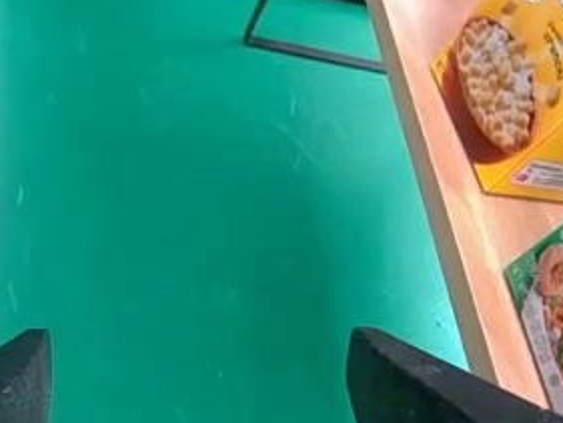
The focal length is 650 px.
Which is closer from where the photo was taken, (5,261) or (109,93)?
(5,261)

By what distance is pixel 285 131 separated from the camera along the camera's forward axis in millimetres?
480

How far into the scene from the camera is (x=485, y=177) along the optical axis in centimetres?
27.1

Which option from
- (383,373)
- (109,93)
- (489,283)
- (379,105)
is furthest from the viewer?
(379,105)

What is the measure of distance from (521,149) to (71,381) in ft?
0.72

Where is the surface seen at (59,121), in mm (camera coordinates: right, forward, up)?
(-140, 401, 58)

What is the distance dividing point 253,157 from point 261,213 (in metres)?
0.05

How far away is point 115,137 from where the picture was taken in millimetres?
412

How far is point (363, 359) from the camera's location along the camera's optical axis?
0.343 feet

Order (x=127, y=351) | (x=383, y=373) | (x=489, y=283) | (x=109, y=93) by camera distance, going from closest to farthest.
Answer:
1. (x=383, y=373)
2. (x=489, y=283)
3. (x=127, y=351)
4. (x=109, y=93)

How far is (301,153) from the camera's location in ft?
1.55

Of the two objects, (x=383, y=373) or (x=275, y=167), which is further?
(x=275, y=167)

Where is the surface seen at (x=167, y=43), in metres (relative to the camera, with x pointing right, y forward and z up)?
(-0.085, 0.485, 0.124)

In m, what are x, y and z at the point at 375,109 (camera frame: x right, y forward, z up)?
(0.069, 0.535, 0.078)

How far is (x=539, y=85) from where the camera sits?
25.1 centimetres

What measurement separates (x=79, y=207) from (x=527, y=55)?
238mm

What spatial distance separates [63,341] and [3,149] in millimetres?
129

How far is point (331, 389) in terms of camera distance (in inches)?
14.48

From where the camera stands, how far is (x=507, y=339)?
234 millimetres

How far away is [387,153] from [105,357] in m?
0.28

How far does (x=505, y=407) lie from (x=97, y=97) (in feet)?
1.27

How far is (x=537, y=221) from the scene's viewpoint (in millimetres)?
272
